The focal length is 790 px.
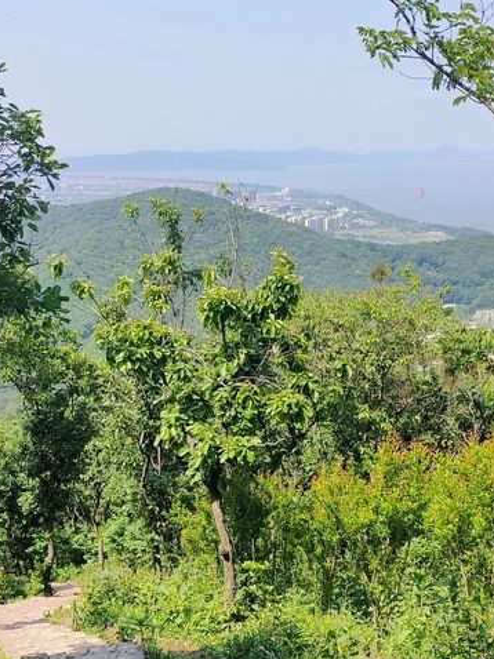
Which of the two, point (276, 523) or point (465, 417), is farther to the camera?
point (465, 417)

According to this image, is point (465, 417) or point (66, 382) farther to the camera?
point (465, 417)

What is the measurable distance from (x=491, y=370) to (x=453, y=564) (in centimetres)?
1117

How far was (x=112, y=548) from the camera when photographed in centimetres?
2172

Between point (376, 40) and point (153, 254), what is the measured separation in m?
6.03

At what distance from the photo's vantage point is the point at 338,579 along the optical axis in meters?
9.88

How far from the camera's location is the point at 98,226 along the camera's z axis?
76432 mm

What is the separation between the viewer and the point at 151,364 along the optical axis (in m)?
9.51

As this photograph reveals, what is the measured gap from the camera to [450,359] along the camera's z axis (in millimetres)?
20196

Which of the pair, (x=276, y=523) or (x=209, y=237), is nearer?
(x=276, y=523)

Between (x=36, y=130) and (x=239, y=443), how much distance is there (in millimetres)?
4775

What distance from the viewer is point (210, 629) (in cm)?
980

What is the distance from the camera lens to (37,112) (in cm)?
505

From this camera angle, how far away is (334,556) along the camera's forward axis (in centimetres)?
957

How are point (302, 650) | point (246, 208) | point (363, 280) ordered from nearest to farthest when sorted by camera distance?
point (302, 650) → point (246, 208) → point (363, 280)

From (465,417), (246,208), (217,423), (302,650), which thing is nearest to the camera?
(302,650)

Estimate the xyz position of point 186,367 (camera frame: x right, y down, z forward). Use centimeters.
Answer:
(-70, 44, 925)

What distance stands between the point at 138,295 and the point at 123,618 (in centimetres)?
451

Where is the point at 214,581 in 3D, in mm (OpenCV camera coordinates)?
(-495, 3865, 12162)

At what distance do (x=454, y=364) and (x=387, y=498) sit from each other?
37.6ft

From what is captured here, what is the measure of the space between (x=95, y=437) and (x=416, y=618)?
12.3 m

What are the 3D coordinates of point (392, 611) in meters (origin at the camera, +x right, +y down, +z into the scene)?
(1.62, 3.14, 8.77)

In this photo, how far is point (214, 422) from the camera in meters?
9.48
